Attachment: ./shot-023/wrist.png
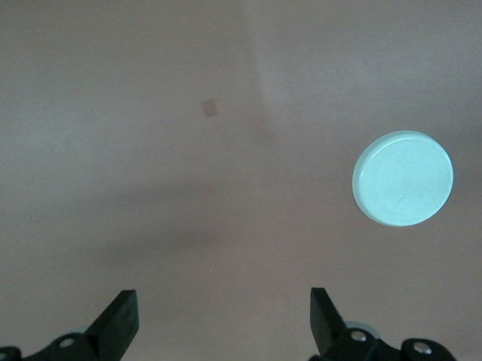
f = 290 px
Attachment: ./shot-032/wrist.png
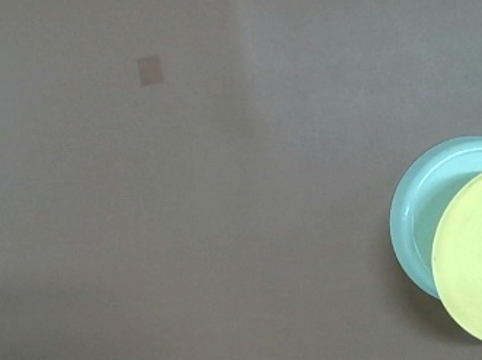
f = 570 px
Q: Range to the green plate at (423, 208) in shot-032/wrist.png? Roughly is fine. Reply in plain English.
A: Around 590mm.
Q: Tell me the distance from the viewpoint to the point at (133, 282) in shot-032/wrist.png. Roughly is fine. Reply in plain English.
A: 588mm from the camera.
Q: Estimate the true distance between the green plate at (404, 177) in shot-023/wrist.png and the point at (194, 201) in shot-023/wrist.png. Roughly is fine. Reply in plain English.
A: Straight line: 390mm.
